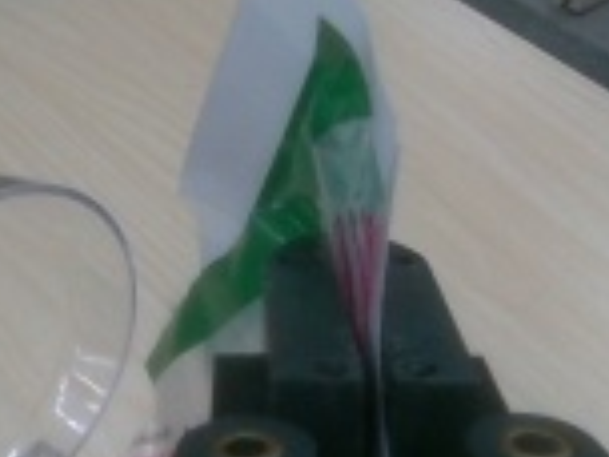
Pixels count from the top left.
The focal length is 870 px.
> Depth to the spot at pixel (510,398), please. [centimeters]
36.1 cm
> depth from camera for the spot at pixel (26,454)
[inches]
7.8 in
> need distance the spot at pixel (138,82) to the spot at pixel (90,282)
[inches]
11.8 in
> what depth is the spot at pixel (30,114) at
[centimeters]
44.6 cm
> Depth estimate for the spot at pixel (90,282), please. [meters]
0.194 m
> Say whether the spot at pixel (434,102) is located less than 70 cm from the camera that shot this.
yep
